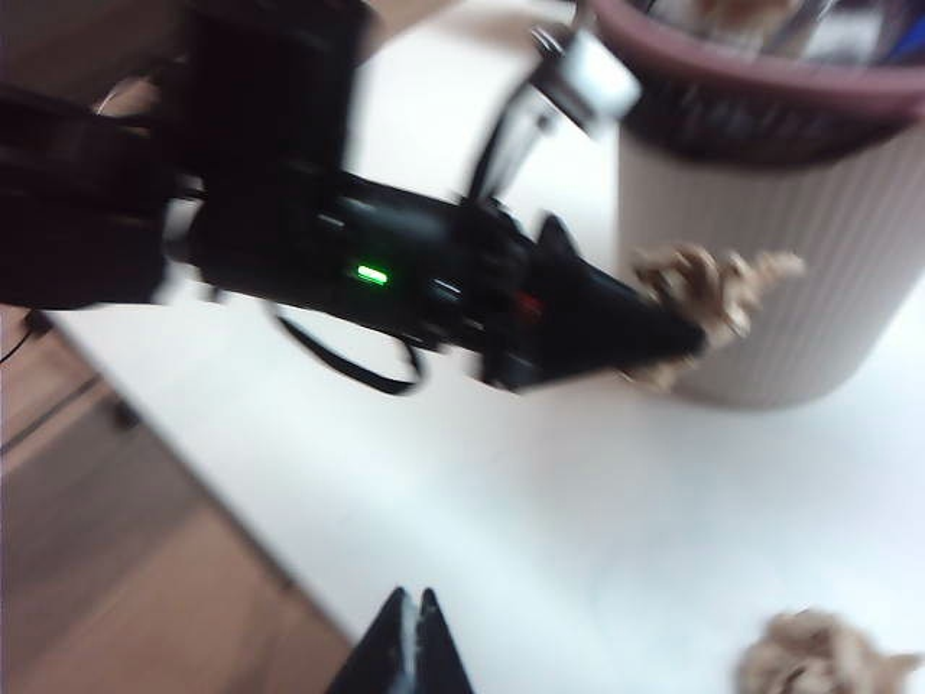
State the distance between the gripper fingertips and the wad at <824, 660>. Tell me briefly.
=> Distance from the claw tips to the wad at <824, 660> is estimated at 33.9 cm.
